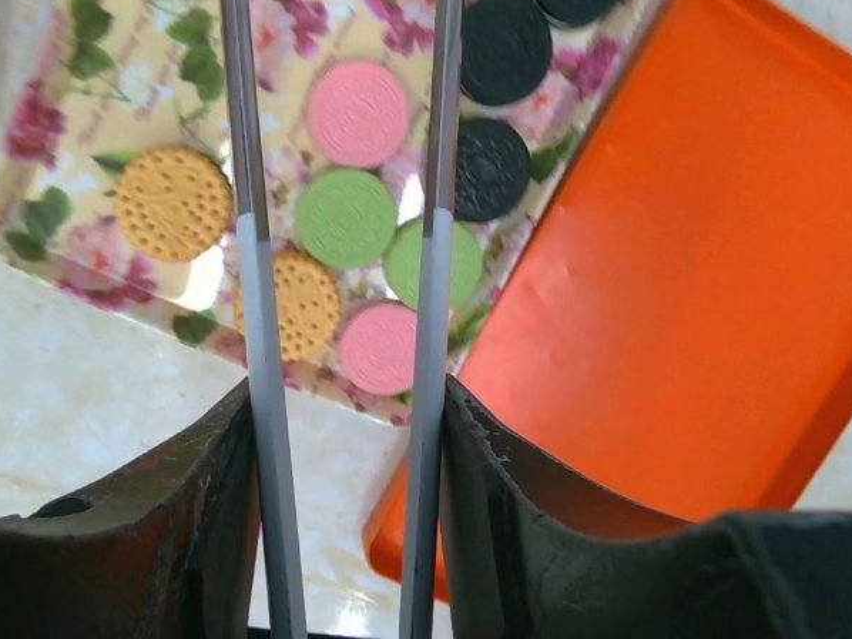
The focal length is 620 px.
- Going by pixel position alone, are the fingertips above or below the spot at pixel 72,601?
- Above.
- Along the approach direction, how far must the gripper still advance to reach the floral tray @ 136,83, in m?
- 0.154 m.
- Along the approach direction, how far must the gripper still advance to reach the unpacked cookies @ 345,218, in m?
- 0.121 m.
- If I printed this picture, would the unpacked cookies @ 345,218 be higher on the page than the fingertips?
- Yes.
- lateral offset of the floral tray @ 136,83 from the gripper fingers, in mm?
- Left: 93 mm.
